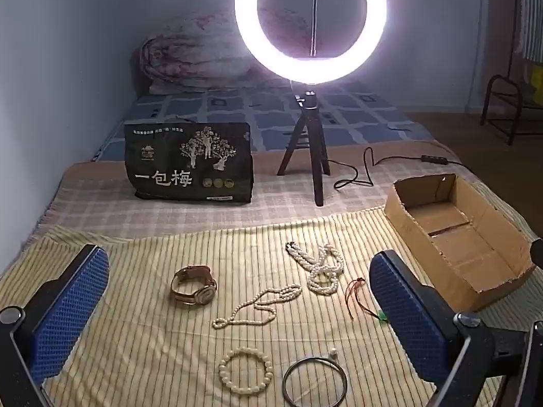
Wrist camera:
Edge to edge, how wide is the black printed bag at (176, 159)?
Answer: 14.4 centimeters
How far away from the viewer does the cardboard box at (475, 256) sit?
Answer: 38.8 centimeters
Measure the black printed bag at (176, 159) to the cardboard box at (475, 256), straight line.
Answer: 55.3 centimeters
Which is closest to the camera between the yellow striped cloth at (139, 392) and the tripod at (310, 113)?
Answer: The yellow striped cloth
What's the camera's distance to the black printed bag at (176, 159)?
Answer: 56.9 centimeters
